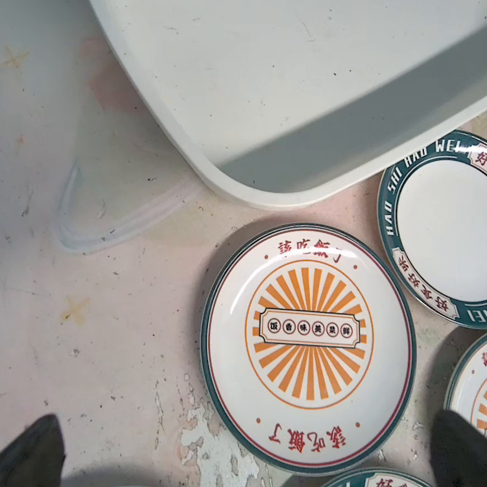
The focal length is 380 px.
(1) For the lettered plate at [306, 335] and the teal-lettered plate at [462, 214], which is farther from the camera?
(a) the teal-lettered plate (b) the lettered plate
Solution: a
